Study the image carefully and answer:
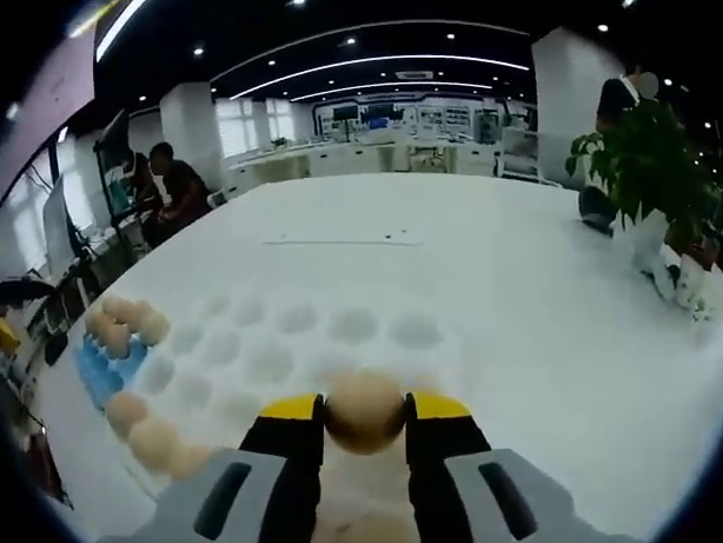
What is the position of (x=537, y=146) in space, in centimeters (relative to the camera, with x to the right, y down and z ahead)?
(184.0, -133.5, 188.4)

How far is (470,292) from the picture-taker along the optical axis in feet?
0.870

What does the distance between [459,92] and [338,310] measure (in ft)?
22.925

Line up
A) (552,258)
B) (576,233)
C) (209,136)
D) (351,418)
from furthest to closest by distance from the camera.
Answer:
(209,136), (576,233), (552,258), (351,418)

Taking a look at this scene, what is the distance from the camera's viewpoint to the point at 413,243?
1.250 feet

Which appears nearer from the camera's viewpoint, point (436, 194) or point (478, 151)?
point (436, 194)

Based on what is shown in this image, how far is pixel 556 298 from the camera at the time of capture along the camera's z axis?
0.762ft

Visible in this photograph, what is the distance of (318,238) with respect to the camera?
17.00 inches

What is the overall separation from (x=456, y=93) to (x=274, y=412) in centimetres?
708.9

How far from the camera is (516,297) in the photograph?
0.246 meters

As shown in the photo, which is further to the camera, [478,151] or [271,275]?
[478,151]

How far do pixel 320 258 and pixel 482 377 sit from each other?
274 millimetres

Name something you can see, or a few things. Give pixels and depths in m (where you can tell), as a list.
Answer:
- tan egg [364, 409]: 0.090 m
- white tray [302, 340]: 0.202 m
- blue egg tray [105, 370]
- potted plant [649, 164]

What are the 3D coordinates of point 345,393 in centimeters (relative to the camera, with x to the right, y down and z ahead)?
(-0.7, 5.2, 9.6)

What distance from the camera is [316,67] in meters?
3.804

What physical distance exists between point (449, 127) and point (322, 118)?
3.394 m

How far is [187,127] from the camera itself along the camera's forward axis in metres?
2.816

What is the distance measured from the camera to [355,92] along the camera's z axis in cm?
534.2
